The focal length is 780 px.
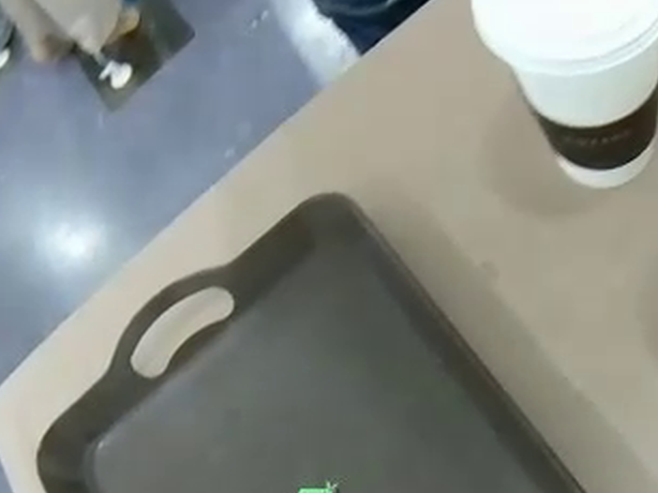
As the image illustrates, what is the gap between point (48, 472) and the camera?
0.51 meters

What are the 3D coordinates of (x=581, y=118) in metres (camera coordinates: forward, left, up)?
(0.355, -0.120, 0.062)

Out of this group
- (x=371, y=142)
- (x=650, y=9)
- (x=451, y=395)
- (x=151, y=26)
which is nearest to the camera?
(x=650, y=9)

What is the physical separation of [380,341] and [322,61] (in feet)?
4.40

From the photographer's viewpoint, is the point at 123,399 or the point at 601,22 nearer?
the point at 601,22

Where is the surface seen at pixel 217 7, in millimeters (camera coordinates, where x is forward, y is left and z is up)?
(1920, 292, 610)

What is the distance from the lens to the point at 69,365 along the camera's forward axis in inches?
22.13

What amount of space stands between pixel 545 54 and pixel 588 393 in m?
0.20

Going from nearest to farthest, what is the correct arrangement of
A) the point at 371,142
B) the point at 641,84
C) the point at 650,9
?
1. the point at 650,9
2. the point at 641,84
3. the point at 371,142

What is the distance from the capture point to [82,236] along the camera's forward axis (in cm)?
184.7

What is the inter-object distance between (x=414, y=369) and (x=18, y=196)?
181.2 cm

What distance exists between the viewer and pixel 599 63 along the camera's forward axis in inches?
11.87

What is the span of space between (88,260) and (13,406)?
1283 mm

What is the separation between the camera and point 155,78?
1.93 metres

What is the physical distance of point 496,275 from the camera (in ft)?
1.48

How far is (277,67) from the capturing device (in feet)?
5.79

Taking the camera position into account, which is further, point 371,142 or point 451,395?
point 371,142

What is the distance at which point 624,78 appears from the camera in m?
0.32

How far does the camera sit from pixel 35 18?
1886 millimetres

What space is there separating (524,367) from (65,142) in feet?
5.90

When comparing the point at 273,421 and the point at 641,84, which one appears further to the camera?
the point at 273,421

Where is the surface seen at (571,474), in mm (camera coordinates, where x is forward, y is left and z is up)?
(371, -122, -117)

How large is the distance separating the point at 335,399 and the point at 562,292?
0.15m
